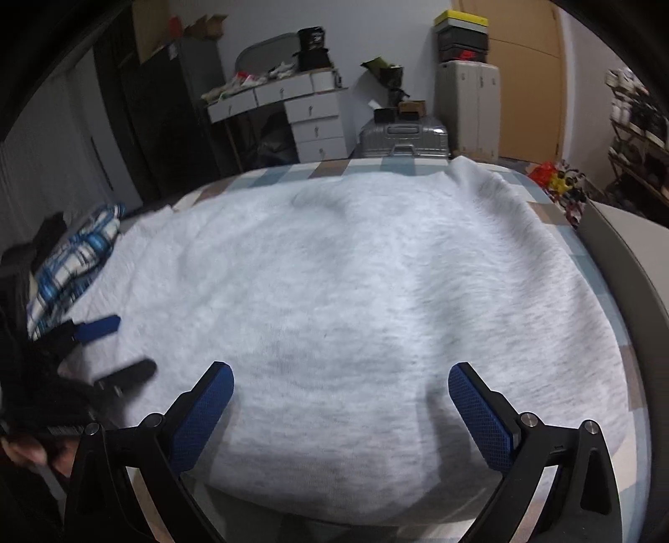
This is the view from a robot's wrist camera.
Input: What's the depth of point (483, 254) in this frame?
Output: Approximately 177 millimeters.
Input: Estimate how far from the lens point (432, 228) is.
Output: Approximately 192 millimeters.
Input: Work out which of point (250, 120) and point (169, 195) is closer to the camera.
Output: Point (250, 120).
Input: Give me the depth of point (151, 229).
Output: Approximately 293 millimeters.
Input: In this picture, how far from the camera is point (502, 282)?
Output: Approximately 162 millimeters.
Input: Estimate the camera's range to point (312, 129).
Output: Approximately 1413 millimeters.
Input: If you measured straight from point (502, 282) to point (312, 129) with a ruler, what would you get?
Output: Approximately 1644 millimeters.
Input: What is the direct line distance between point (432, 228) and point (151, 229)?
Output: Approximately 364 millimeters.
